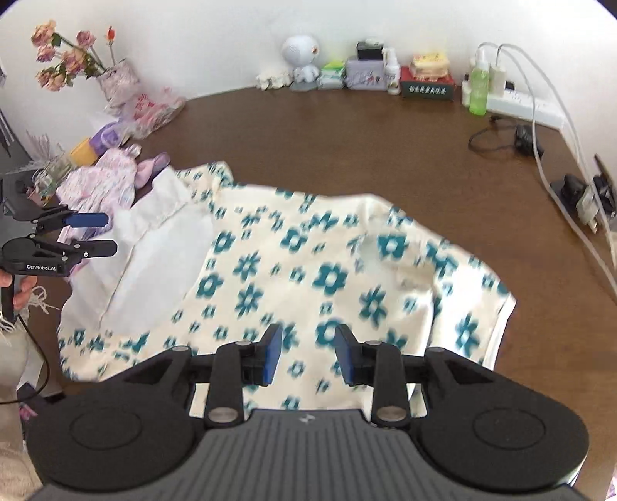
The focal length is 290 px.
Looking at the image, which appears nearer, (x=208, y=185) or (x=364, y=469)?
(x=364, y=469)

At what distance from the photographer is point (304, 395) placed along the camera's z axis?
0.714 feet

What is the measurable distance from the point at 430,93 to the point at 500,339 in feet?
1.51

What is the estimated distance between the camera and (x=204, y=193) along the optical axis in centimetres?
37.9

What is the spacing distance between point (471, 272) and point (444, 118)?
0.32 m

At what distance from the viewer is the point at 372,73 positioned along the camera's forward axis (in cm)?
47.8

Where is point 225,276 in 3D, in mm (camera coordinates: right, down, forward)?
(-91, 15, 303)

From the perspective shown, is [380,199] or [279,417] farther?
[380,199]

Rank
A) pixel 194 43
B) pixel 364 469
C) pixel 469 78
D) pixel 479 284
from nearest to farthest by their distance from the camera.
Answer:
pixel 364 469
pixel 479 284
pixel 469 78
pixel 194 43

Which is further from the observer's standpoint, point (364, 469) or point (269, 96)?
point (269, 96)

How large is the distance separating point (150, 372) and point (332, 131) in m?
0.45

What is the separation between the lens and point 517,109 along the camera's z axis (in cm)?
36.3

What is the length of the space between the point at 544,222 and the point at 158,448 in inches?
15.19

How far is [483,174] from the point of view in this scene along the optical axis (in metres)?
0.32

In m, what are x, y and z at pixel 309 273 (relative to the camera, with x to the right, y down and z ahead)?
(0.000, 0.010, 0.277)

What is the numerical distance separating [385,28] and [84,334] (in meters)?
0.76

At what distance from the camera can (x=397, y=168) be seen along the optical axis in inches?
13.87

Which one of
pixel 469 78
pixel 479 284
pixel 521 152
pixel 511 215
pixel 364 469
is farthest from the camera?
pixel 469 78

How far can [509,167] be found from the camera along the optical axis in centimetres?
31.4

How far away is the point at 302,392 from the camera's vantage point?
0.22m

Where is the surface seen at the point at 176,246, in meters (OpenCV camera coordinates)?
(-0.173, -0.021, 0.350)

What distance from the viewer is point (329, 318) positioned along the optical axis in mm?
250

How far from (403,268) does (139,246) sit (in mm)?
340
